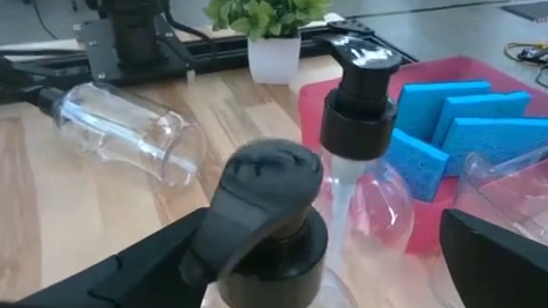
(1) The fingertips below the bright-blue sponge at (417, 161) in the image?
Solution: yep
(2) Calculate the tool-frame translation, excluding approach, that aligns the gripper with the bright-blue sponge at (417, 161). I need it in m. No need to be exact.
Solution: right 0.10 meters, down 0.06 meters
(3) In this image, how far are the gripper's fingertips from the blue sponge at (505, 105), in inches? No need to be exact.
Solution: approximately 14 inches
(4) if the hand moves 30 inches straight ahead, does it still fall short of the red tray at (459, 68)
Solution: nope
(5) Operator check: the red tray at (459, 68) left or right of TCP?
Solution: right
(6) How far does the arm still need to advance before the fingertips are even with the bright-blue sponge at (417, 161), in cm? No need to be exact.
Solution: approximately 21 centimeters
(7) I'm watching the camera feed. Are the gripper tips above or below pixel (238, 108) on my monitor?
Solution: below
